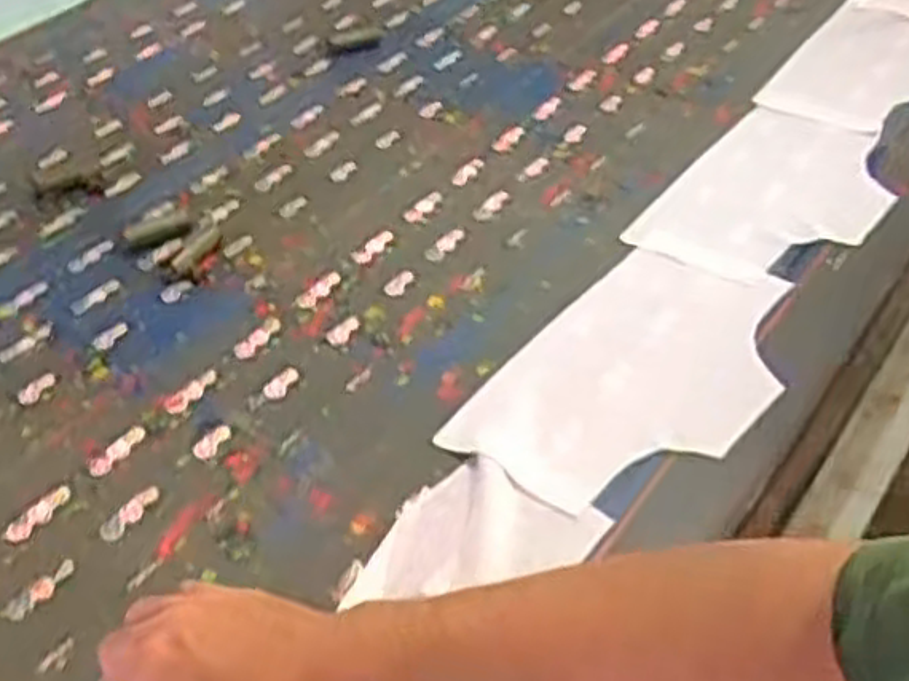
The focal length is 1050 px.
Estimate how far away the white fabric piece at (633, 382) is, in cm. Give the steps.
Endpoints: (539, 499), (775, 279)
Physical span: about 24.5 cm
Apparent span = sqrt((775 - 539)^2 + (499 - 279)^2) = 323 px
Depth = focal length * physical span / apparent span = 1050 * 24.5 / 323 = 79.6 cm
